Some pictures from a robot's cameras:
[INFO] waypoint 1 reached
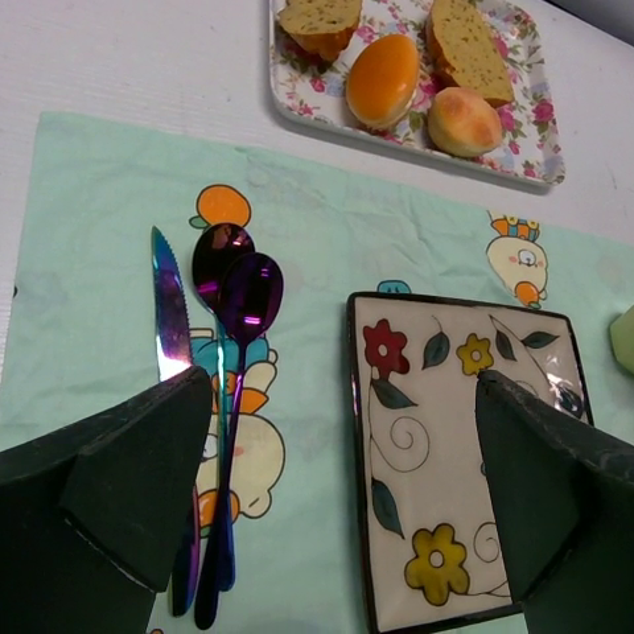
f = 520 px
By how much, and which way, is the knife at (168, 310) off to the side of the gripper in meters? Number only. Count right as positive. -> -0.108
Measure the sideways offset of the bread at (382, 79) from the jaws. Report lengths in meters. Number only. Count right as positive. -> 0.020
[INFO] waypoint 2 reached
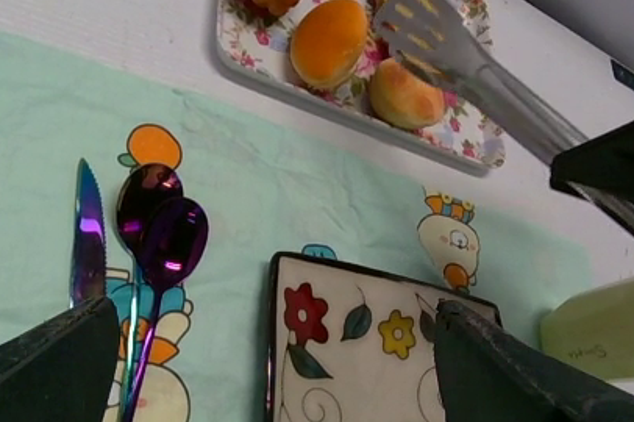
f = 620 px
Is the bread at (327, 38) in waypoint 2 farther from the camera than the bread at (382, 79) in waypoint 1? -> Yep
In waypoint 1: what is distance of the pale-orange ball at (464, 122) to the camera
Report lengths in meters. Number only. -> 0.413
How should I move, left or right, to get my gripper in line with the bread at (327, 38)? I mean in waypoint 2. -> right
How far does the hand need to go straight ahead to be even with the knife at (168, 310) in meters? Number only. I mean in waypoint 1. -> 0.116
